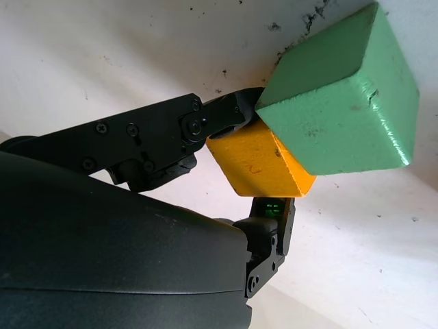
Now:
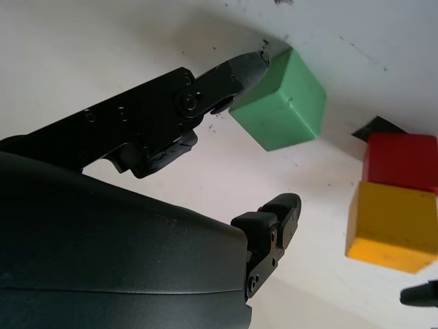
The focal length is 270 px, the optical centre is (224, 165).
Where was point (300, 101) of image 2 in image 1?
[390, 99]
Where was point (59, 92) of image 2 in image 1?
[40, 67]
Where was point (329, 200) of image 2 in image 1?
[373, 233]
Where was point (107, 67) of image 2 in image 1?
[89, 34]
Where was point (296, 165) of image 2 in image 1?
[337, 187]
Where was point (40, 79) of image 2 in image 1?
[16, 48]
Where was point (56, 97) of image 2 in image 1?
[38, 73]
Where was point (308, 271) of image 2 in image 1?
[325, 296]
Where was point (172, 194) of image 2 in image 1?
[174, 197]
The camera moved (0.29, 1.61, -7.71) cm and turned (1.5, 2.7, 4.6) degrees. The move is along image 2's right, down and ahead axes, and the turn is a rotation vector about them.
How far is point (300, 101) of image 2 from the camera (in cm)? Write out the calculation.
In image 1: (390, 99)
Lens distortion: small
Without the rotation = (390, 99) rotated by (-1.5, -2.7, -4.6) degrees = (367, 96)
Disparity in x = 367 - 300 = 67 px
Pixels from centre = 367 - 224 = 143 px
Depth = (focal length * move right - pixels from centre * move ahead) / disparity = (270 * 0.29 - 143 * (-7.71)) / 67 = (78.3 - (-1102.53)) / 67 = 1180.83 / 67 = 17.6 cm
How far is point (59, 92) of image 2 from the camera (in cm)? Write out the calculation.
In image 1: (40, 67)
Lens distortion: small
Without the rotation = (40, 67) rotated by (-1.5, -2.7, -4.6) degrees = (15, 88)
Disparity in x = 15 - 59 = -44 px
Pixels from centre = 15 - 224 = -209 px
Depth = (focal length * move right - pixels from centre * move ahead) / disparity = (270 * 0.29 - (-209) * (-7.71)) / (-44) = (78.3 - 1611.39) / (-44) = -1533.09 / (-44) = 34.8 cm
